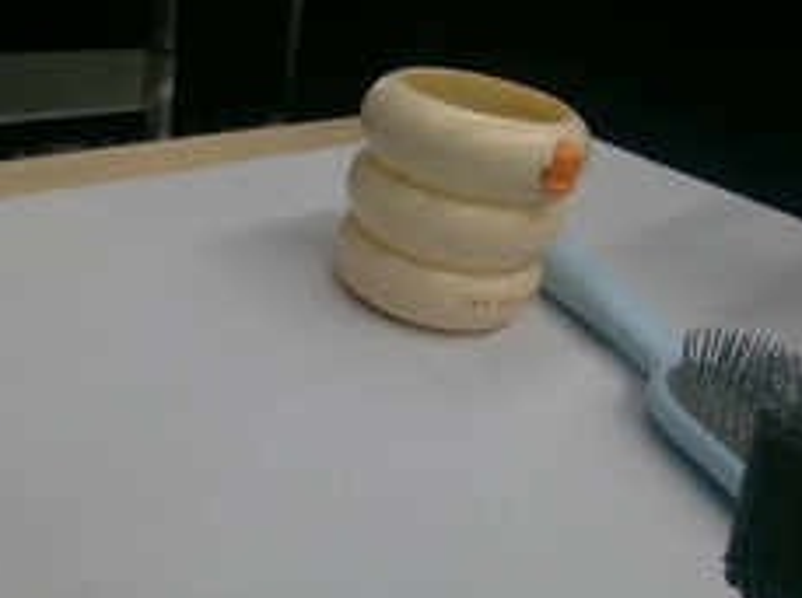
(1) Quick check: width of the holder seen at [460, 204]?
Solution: 3.8in
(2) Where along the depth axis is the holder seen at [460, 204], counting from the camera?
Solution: 12.5in
